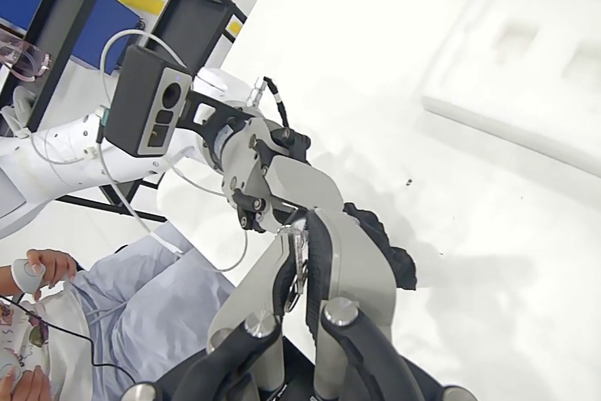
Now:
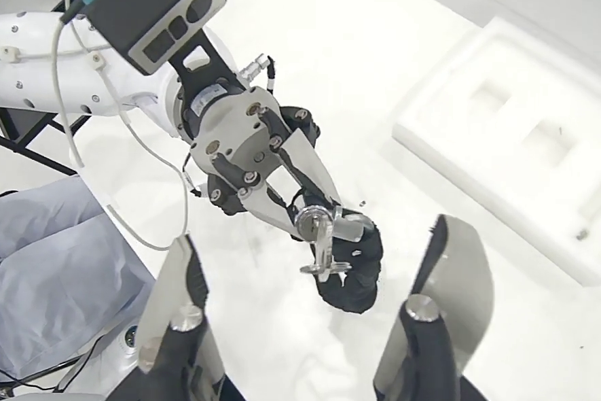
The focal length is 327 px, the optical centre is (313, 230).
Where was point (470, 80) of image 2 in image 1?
[491, 28]
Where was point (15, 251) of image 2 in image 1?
[135, 293]
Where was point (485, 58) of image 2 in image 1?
[501, 1]
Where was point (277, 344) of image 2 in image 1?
hidden
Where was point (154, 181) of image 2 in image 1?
[225, 209]
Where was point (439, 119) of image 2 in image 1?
[466, 78]
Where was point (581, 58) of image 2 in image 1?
out of view
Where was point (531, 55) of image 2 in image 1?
out of view
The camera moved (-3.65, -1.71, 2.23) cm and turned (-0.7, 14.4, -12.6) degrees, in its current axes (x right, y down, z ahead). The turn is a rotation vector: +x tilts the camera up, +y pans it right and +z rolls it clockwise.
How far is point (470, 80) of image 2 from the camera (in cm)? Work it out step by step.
Match in image 1: (491, 28)
Lens distortion: too large to triangulate
Depth ~ 41.6 cm
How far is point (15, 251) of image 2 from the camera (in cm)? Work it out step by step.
Match in image 1: (135, 293)
Lens distortion: too large to triangulate
Depth ~ 61.8 cm
